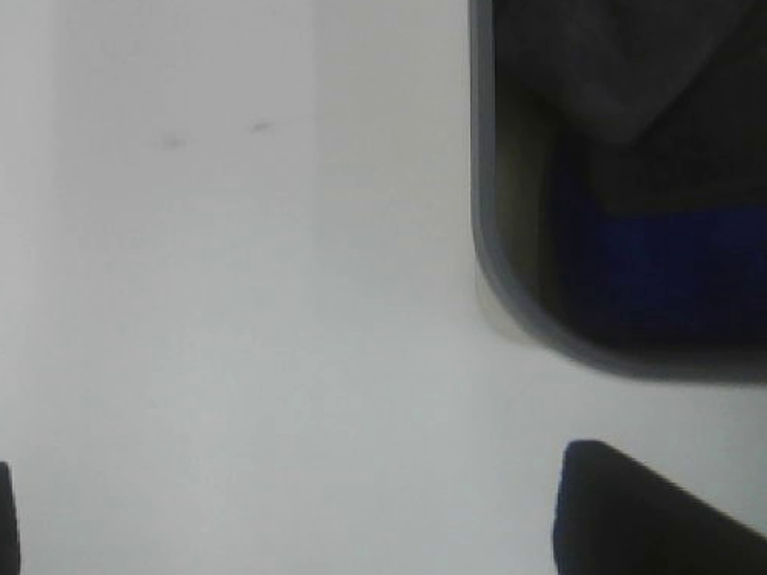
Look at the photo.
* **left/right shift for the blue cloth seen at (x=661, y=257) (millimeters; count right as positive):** 198
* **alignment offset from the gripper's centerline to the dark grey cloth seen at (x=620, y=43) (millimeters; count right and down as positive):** [175, -58]
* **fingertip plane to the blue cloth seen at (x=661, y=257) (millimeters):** 265
